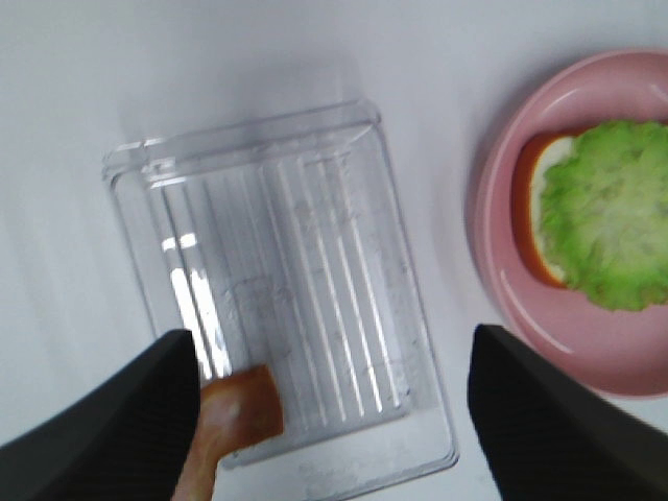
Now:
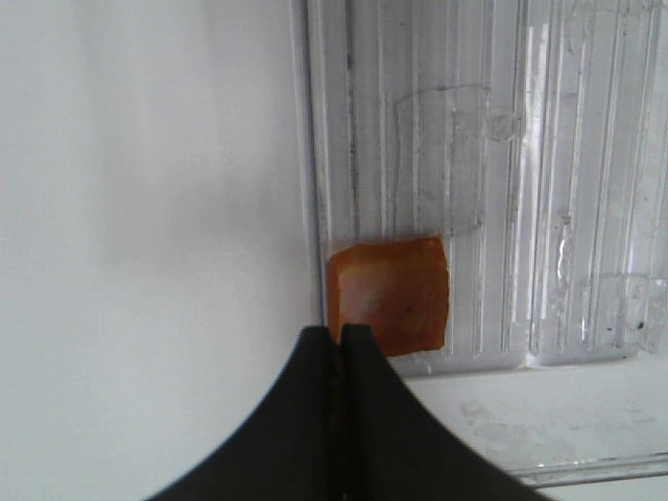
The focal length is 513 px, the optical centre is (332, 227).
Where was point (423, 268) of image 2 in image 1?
[258, 387]
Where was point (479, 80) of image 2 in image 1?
[264, 273]
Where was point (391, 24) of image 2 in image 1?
[208, 255]
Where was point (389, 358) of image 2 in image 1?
[250, 447]
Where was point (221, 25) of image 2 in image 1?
[111, 277]
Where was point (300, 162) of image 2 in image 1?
hidden
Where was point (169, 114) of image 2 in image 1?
[88, 330]
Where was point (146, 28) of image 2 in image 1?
[69, 288]
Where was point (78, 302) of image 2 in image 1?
hidden
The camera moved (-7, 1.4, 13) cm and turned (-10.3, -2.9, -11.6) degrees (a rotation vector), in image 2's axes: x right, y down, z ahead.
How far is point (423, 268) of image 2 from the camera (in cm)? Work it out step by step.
Match in image 1: (258, 387)
Lens distortion: small
With the camera's turn undone = (258, 387) rotated by (10.3, 2.9, 11.6) degrees = (266, 275)
Disparity in x = 266 - 423 = -157 px
Pixels from centre = 266 - 332 = -66 px
Depth = (focal length * move right - pixels from centre * move ahead) / disparity = (513 * (-7) - (-66) * 13) / (-157) = (-3591 - (-858)) / (-157) = -2733 / (-157) = 17.4 cm
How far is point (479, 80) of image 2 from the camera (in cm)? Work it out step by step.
Match in image 1: (264, 273)
Lens distortion: small
With the camera's turn undone = (264, 273) rotated by (10.3, 2.9, 11.6) degrees = (292, 169)
Disparity in x = 292 - 479 = -187 px
Pixels from centre = 292 - 332 = -40 px
Depth = (focal length * move right - pixels from centre * move ahead) / disparity = (513 * (-7) - (-40) * 13) / (-187) = (-3591 - (-520)) / (-187) = -3071 / (-187) = 16.4 cm
